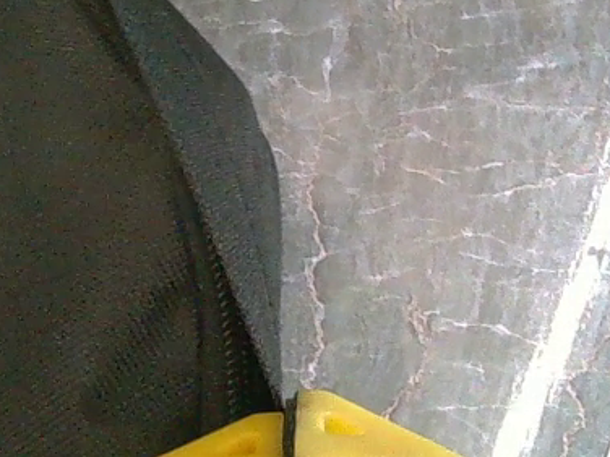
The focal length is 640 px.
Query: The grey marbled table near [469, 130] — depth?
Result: 20.7 cm
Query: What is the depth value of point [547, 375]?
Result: 20.5 cm
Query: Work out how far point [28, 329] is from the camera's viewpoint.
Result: 17.6 cm
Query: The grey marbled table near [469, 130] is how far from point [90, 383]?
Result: 13.8 cm
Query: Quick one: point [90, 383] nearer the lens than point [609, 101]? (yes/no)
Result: yes
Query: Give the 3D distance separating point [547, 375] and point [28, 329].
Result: 15.7 cm
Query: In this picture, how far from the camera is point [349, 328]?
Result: 20.7 cm
